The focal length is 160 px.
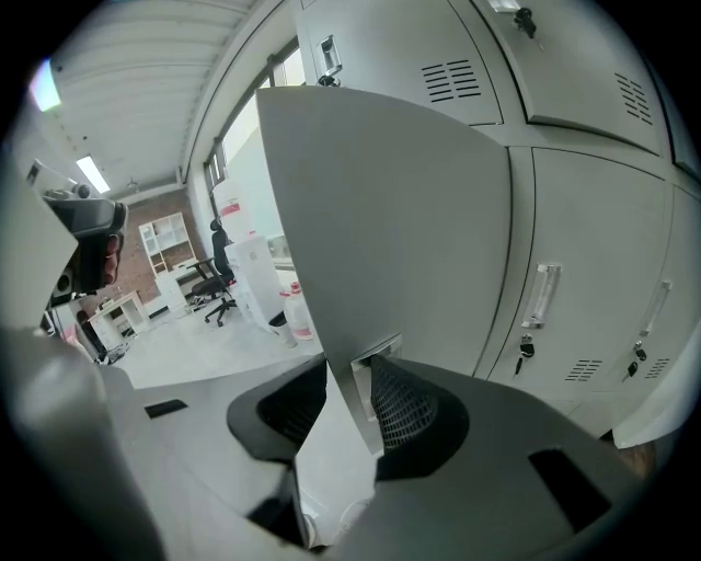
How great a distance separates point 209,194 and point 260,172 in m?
2.00

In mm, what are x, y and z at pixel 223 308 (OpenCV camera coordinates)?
(-1629, 394, 1839)

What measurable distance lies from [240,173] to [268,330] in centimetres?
202.5

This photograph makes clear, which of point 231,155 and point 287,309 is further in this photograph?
point 231,155

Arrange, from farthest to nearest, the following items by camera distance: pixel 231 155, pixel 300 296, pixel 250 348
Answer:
pixel 231 155
pixel 250 348
pixel 300 296

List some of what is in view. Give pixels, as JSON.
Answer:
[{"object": "panel", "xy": [383, 219]}]

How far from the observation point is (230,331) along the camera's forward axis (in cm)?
153.2

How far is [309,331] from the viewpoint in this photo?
3.261ft

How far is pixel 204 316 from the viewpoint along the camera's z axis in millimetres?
1959

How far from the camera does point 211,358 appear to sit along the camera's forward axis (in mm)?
1187

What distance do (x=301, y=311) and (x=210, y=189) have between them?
11.127 ft

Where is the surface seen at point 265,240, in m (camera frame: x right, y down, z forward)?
(-0.697, -0.313, 1.278)

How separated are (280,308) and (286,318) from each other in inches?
15.98

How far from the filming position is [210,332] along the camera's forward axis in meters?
1.57

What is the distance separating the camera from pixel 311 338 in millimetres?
1022

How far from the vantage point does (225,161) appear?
1872mm

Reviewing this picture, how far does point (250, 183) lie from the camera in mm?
1717

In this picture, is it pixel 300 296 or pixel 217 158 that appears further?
pixel 217 158
